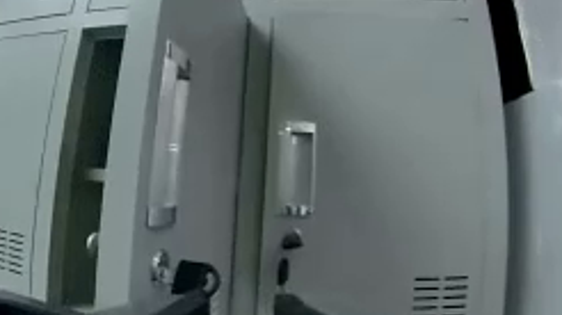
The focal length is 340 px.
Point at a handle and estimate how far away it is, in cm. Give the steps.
Position in the image: (298, 135)
Edge pixels: (295, 215), (298, 122)
Apparent size = sqrt((298 - 295)^2 + (215 - 122)^2) = 93 px
Physical size: about 10.8 cm
Depth = focal length * physical size / apparent size = 340 * 10.8 / 93 = 39.5 cm
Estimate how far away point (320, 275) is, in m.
0.36
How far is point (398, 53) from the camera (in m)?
0.40
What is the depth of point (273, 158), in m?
0.40
